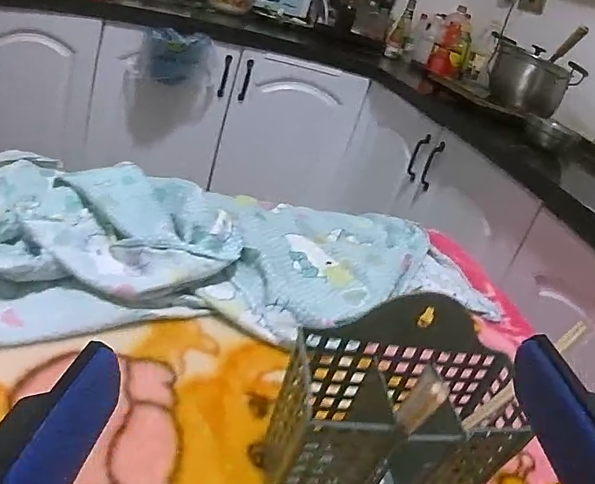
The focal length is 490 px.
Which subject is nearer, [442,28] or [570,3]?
[570,3]

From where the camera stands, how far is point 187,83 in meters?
1.326

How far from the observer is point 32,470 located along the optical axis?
71 millimetres

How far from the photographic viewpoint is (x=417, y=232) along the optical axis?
770mm

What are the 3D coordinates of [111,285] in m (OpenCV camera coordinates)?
(-0.179, 0.043, 0.442)

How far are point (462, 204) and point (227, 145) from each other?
771mm

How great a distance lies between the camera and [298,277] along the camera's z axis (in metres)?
0.543

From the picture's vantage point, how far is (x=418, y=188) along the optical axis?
1.162 metres

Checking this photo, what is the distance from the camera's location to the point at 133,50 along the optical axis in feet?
4.066

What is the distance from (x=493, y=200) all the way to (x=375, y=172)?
51.9 cm

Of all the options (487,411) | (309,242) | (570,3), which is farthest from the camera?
(570,3)

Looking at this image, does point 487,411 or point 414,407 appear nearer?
point 414,407

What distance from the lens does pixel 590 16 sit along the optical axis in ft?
4.081

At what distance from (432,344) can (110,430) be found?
0.252 m

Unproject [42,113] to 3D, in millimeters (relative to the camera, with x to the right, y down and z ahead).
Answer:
(-764, -371, 1266)

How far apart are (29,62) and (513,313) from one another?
1356 millimetres

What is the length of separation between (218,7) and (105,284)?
54.45 inches

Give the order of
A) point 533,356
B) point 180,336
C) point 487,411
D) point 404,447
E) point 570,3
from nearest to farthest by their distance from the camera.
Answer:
point 533,356 < point 404,447 < point 487,411 < point 180,336 < point 570,3

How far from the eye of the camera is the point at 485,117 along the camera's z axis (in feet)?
3.467

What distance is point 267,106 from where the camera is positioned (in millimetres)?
1422

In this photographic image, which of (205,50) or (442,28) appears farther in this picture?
(442,28)

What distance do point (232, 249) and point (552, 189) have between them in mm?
544

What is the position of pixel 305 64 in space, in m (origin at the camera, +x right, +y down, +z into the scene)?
(0.023, -0.528, 1.378)
